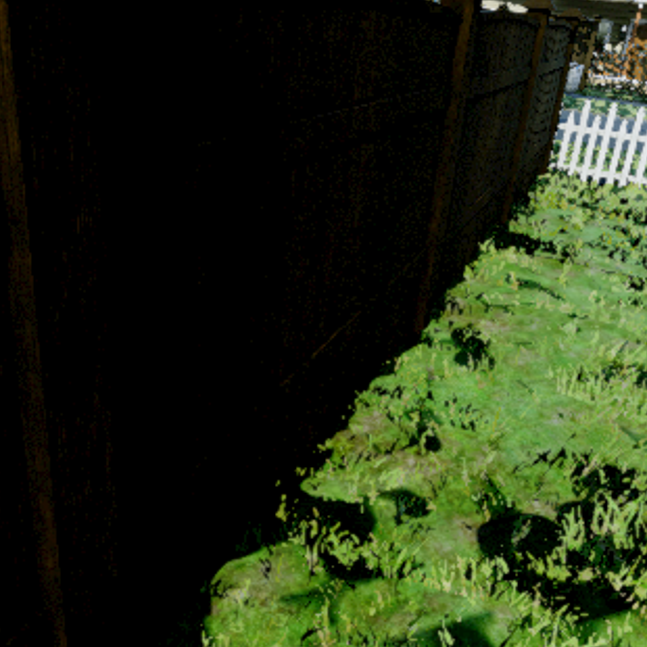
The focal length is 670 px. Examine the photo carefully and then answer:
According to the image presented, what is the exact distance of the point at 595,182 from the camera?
375 inches

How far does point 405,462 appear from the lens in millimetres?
3261

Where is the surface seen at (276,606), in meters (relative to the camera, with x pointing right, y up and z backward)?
(-0.16, -1.00, -2.47)

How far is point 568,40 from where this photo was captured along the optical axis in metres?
8.80

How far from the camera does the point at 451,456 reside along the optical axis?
3333mm

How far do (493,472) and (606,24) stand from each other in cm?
2784

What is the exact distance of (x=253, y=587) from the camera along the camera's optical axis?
253cm

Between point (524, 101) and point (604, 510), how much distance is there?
4.74 metres

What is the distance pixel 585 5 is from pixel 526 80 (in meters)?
23.5

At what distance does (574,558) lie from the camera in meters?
2.77

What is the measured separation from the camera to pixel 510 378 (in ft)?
13.3

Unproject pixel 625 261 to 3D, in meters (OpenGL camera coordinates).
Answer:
(2.89, 0.60, -6.23)

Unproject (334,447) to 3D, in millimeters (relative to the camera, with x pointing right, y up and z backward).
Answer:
(64, -599, -3323)

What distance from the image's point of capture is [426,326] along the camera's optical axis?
4611 millimetres

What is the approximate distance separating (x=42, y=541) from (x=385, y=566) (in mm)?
1473

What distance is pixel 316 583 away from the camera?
257 centimetres
